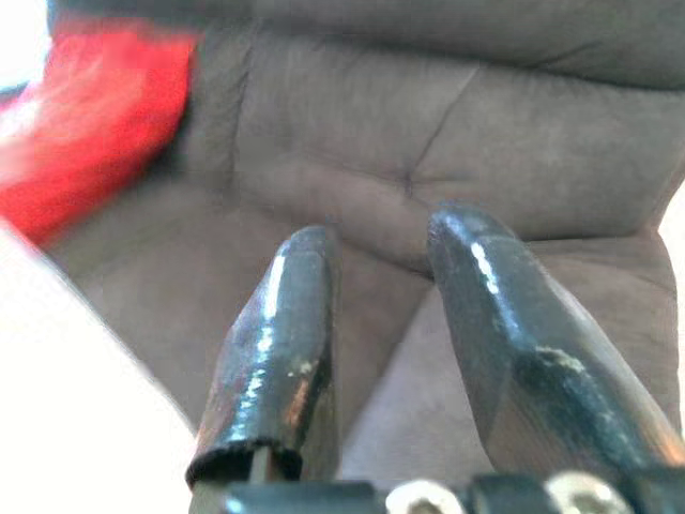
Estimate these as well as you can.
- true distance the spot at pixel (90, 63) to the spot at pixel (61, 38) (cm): 15.3
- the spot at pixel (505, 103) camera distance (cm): 56.3
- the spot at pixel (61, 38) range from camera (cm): 90.6
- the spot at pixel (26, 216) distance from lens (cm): 65.9
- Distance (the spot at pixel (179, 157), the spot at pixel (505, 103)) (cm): 62.4
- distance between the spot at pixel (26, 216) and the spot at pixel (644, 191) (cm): 87.3
